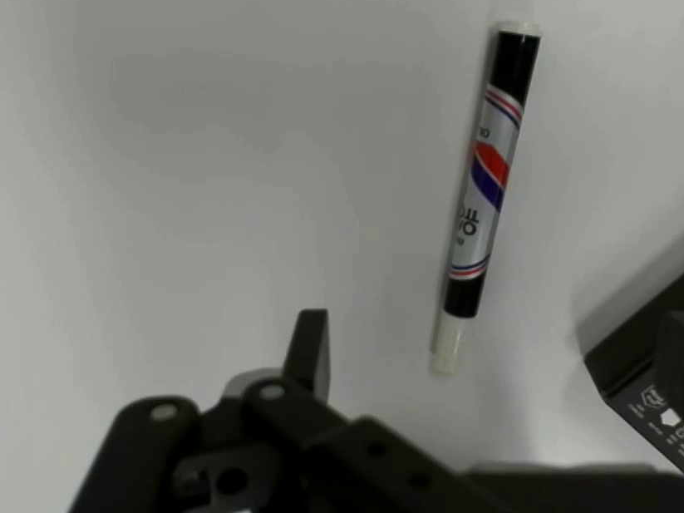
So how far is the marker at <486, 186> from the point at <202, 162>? 12 cm.
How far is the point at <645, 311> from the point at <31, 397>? 30 cm.
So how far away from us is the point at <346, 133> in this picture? 25 cm.
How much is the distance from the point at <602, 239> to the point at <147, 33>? 20 cm.
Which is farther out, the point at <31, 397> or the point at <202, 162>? The point at <31, 397>.
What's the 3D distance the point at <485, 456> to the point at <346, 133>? 17 cm.
